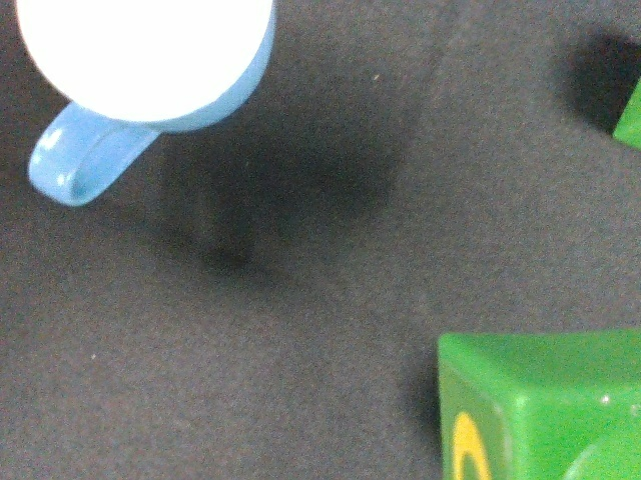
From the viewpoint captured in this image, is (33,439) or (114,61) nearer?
(114,61)

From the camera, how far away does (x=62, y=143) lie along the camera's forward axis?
0.155m

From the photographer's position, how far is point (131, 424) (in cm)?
20.2

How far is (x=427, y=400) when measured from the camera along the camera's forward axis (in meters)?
0.200

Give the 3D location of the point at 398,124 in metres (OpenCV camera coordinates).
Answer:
(0.025, -0.038, 0.200)

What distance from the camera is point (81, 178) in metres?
0.159

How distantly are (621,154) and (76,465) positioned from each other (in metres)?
0.205

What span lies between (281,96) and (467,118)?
6.1 centimetres

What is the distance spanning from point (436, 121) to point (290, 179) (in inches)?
2.02

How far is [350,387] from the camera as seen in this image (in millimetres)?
200

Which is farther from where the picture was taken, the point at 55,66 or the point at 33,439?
the point at 33,439

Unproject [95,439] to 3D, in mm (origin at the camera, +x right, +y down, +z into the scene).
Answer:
(-74, 65, 202)

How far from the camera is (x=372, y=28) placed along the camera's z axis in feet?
0.657

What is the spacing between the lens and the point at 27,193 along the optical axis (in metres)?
0.203

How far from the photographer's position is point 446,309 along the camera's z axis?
200 mm

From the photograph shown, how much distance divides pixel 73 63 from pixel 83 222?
69mm

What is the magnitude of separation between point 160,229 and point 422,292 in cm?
8.9

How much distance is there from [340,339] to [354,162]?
59 mm

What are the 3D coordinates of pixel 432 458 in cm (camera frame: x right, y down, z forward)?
(3.6, 7.1, 20.0)

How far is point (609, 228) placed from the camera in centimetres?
19.9

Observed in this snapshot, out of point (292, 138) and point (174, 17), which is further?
point (292, 138)
